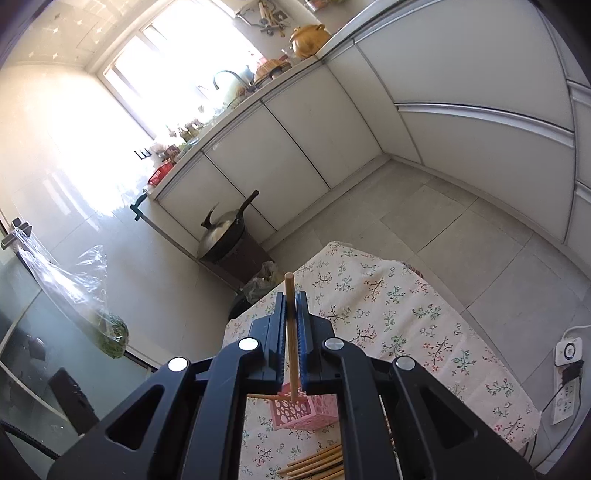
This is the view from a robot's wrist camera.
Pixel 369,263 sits 0.5 m from the camera.
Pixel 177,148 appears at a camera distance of 1.5 m.
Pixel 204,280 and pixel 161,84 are 1.6 m apart.
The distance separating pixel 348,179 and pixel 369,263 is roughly 0.9 m.
